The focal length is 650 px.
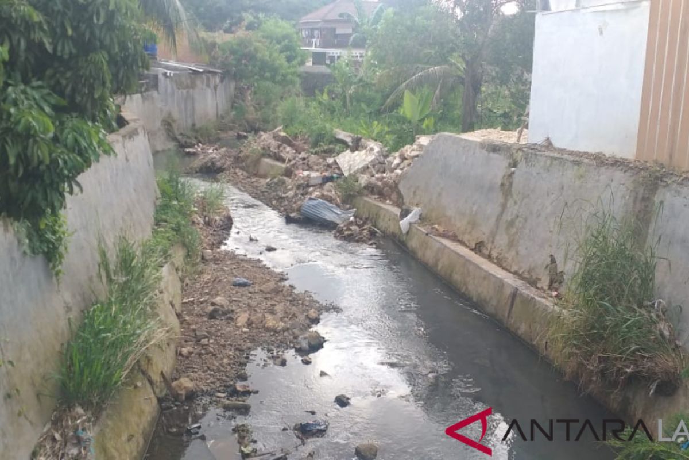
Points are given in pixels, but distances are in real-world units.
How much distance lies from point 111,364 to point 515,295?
4432mm

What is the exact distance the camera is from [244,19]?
3516 cm

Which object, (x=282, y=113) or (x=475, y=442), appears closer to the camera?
(x=475, y=442)

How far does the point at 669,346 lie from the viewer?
4.83m

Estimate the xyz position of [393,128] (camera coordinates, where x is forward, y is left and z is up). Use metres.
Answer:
(15.75, -1.18, 2.47)

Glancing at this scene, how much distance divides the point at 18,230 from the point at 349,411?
306 centimetres

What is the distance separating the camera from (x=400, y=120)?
1647cm

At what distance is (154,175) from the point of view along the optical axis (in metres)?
9.78

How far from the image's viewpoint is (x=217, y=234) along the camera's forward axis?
435 inches

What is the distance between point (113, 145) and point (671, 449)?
6.05 m

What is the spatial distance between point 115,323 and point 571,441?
367cm

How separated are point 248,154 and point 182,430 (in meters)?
13.2

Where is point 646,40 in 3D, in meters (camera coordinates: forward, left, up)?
(6.72, -3.14, 1.97)

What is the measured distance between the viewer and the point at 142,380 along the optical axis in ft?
16.6

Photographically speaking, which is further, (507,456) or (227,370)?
(227,370)

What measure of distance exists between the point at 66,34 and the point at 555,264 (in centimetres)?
528

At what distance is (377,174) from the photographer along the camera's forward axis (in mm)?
13234

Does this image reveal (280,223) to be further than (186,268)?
Yes

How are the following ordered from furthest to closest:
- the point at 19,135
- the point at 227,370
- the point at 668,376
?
the point at 227,370, the point at 668,376, the point at 19,135

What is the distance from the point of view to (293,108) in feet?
67.3

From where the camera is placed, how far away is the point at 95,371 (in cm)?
420

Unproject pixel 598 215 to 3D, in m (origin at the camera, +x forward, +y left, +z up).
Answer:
(6.38, -2.51, 0.14)

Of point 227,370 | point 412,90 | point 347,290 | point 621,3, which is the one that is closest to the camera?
point 227,370
